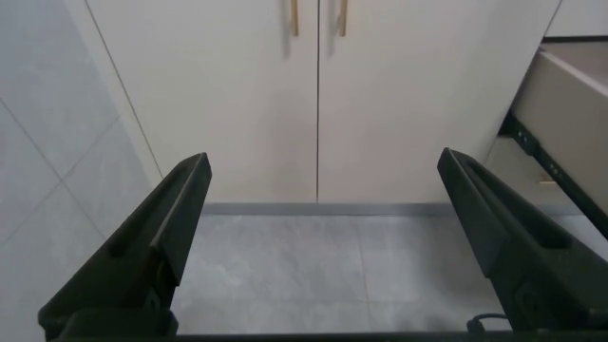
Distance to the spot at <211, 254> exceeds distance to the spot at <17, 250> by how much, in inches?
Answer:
Roughly 17.9 in.
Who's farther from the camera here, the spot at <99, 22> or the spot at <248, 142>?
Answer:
The spot at <248, 142>.
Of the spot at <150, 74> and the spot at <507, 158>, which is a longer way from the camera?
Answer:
The spot at <507, 158>.
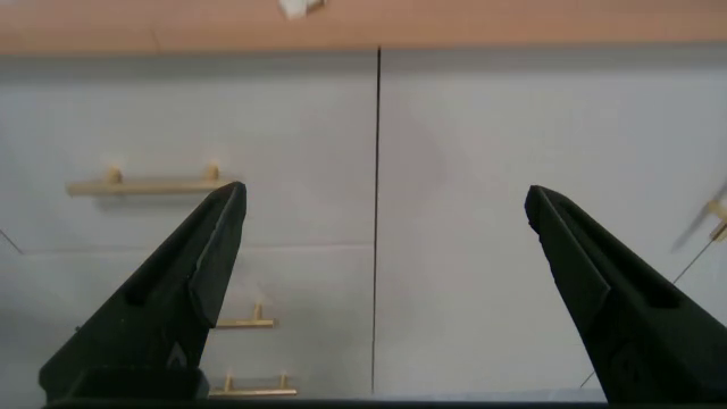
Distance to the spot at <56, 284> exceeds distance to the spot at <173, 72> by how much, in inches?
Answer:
Roughly 6.8 in.
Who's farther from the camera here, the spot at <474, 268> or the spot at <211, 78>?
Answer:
The spot at <474, 268>.
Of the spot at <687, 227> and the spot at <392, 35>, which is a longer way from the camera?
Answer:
The spot at <687, 227>.
